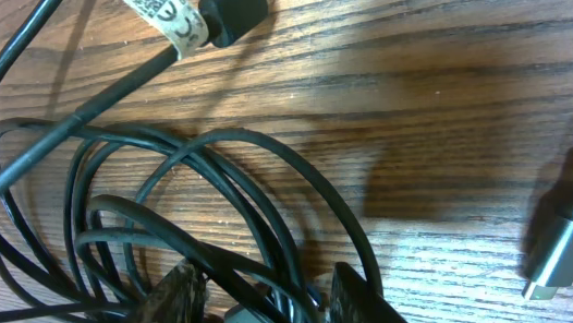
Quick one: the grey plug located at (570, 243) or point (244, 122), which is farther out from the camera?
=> point (244, 122)
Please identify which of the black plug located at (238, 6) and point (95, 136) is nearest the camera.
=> the black plug located at (238, 6)
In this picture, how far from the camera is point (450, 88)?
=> 93 millimeters
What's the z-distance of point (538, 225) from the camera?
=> 96 millimeters
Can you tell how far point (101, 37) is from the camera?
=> 131 millimeters
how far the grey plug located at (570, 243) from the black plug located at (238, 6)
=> 103 millimeters
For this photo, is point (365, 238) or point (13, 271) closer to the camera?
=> point (365, 238)
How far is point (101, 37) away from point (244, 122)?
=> 68 millimeters
